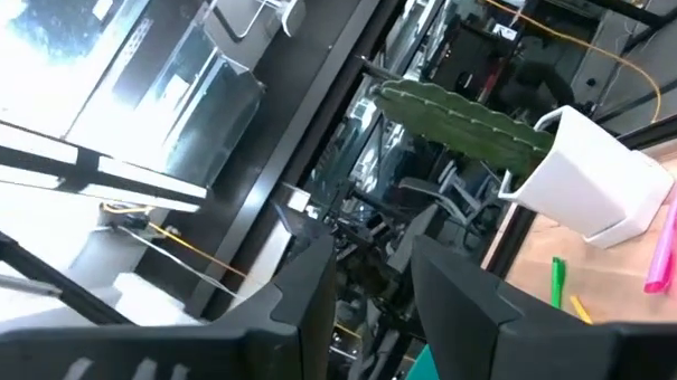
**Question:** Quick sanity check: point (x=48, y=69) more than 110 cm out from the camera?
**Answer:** yes

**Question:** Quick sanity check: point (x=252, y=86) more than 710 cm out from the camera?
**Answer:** no

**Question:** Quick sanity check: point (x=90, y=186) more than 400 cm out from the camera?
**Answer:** no

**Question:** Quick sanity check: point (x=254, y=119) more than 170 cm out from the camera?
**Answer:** yes

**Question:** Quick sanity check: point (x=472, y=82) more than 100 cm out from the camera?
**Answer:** yes

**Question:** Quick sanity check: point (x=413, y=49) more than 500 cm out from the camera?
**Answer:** no

